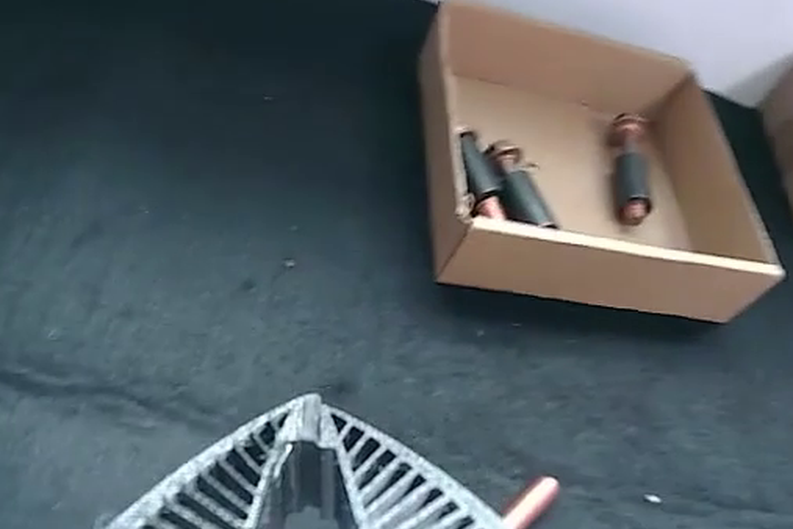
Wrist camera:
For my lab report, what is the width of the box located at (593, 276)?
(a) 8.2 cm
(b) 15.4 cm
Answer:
(b) 15.4 cm
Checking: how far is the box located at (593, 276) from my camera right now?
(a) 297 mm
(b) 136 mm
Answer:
(a) 297 mm
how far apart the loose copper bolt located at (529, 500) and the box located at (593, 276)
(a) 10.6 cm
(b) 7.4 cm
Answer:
(a) 10.6 cm
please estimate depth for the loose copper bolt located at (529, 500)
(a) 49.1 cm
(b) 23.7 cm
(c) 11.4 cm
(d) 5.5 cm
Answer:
(b) 23.7 cm
